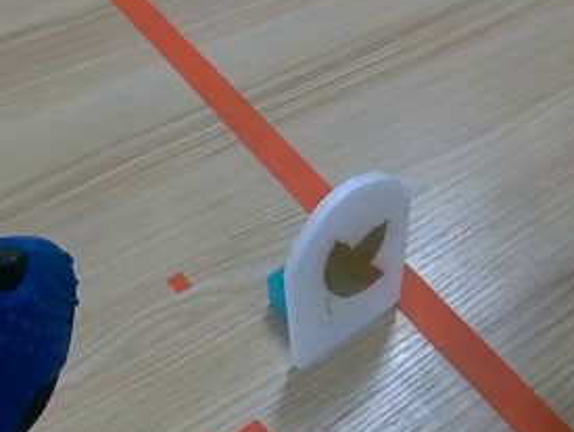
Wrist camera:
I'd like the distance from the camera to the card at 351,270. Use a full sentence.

Relative to the camera, the card at 351,270 sits at a depth of 32.8 centimeters.

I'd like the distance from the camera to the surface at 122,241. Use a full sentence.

Relative to the camera, the surface at 122,241 sits at a depth of 39.8 centimeters.

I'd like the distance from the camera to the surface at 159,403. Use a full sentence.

Relative to the camera, the surface at 159,403 sits at a depth of 33.9 centimeters.

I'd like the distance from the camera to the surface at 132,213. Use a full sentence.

Relative to the camera, the surface at 132,213 sits at a depth of 40.9 centimeters.

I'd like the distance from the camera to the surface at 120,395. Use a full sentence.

Relative to the camera, the surface at 120,395 sits at a depth of 34.2 centimeters.

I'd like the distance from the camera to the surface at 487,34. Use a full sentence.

Relative to the camera, the surface at 487,34 sits at a depth of 50.5 centimeters.

